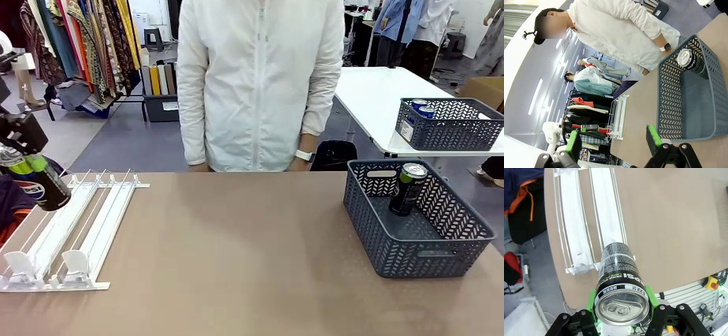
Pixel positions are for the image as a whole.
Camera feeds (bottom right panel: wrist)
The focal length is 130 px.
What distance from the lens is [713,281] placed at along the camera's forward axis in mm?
605

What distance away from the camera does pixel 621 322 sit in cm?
12.0

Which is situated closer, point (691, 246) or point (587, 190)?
point (587, 190)

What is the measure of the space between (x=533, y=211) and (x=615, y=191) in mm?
814

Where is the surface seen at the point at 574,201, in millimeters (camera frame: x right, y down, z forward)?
(-149, -193, 385)

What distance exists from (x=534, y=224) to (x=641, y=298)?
1.054 metres

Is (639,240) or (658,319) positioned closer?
(658,319)

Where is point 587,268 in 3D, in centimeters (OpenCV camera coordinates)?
(-10.7, 3.5, 42.5)

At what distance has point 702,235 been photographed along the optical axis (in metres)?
0.459

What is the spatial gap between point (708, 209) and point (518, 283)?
5.914 feet

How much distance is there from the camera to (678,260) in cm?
46.6

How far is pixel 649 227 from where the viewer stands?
431mm

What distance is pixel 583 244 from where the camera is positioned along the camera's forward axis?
0.413 meters

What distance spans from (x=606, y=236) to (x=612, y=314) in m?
0.328

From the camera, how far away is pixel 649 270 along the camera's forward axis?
0.460 m

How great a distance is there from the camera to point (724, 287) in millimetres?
638

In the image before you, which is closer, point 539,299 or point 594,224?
point 594,224
